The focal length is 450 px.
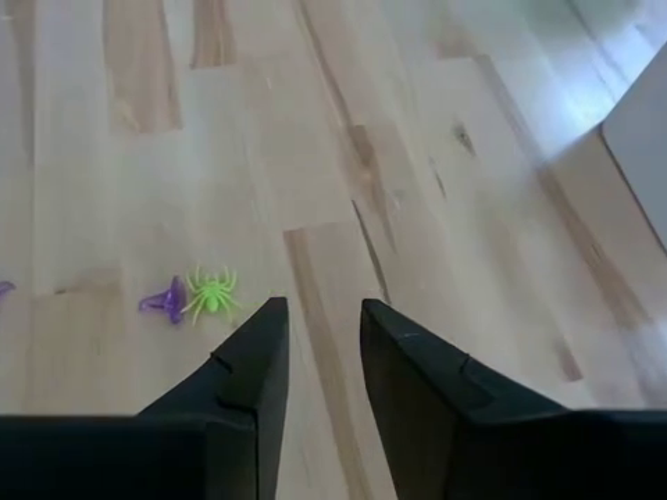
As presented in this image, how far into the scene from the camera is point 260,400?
0.200 feet

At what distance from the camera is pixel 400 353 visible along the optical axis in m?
0.080

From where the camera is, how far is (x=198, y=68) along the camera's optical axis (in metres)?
0.287

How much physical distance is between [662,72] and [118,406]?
330 millimetres

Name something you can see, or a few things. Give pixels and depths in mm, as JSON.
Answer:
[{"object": "yellow-green spider", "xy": [214, 295], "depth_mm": 224}]

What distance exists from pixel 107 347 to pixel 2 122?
0.157m

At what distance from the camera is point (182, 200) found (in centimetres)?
24.5

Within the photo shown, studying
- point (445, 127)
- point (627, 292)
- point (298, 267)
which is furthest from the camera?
point (445, 127)

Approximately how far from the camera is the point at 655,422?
0.038m

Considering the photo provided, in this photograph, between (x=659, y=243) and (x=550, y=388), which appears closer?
(x=550, y=388)

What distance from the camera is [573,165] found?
0.977ft

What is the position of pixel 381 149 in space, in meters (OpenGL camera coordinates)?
(0.029, 0.062, -0.281)

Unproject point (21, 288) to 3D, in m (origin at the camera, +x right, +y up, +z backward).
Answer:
(-0.155, -0.019, -0.210)

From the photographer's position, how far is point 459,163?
286 millimetres

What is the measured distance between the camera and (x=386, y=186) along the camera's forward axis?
0.270 meters

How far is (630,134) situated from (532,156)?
0.055 metres

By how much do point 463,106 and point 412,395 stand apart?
26.8 centimetres

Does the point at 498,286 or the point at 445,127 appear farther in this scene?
the point at 445,127
